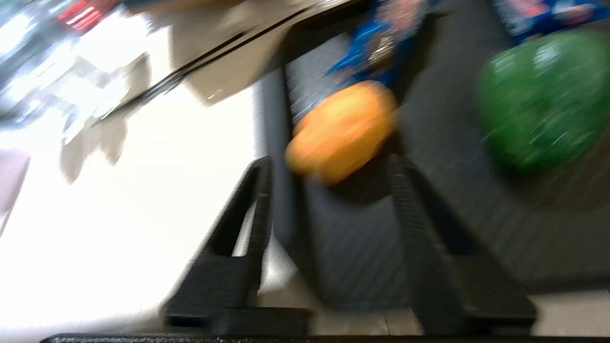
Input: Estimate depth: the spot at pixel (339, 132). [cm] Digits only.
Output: 27.1
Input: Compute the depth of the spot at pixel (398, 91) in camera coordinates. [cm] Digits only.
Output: 32.4
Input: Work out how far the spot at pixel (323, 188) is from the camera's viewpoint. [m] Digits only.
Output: 0.306
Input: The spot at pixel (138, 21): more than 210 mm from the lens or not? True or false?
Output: true
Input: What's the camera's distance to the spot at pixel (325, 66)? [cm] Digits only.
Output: 36.5
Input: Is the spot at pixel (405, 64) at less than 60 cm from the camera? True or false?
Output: true
